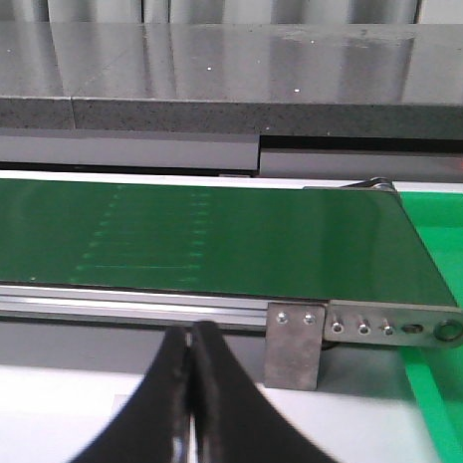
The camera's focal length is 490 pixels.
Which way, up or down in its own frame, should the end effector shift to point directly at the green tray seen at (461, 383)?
down
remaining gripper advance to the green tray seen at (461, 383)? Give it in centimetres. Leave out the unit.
15.8
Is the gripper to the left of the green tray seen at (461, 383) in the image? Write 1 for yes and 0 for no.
1
